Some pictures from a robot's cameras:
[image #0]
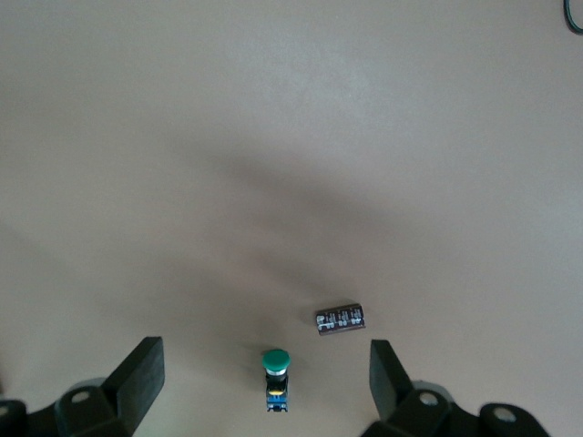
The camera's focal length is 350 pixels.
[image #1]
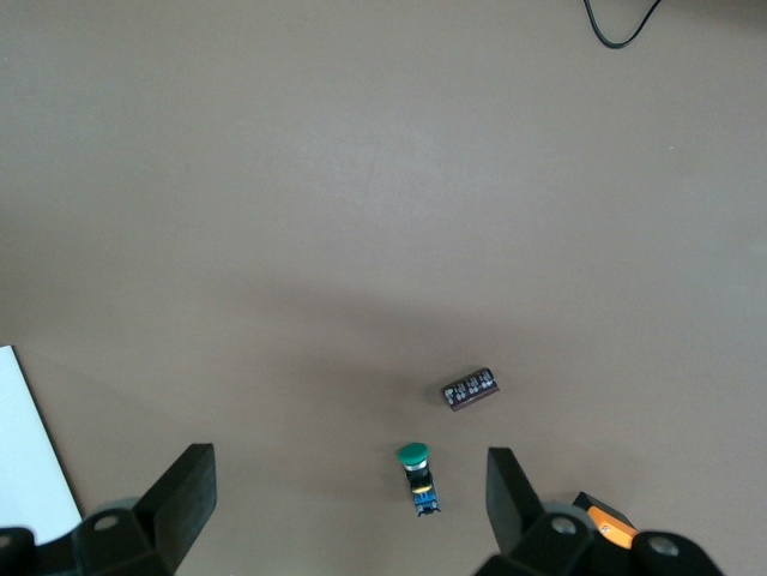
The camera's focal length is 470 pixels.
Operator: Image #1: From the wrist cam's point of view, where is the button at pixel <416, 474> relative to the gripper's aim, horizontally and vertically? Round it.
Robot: The move is 5 cm right and 20 cm down.
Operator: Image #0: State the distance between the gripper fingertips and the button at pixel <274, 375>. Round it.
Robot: Looks like 34 cm.
